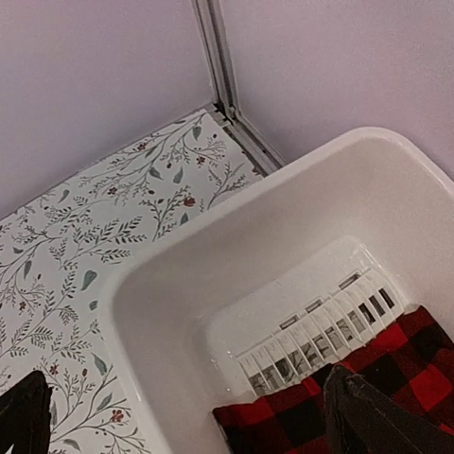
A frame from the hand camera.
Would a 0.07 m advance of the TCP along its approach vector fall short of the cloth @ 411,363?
yep

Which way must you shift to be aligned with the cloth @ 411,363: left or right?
right

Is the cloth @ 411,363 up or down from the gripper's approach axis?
down

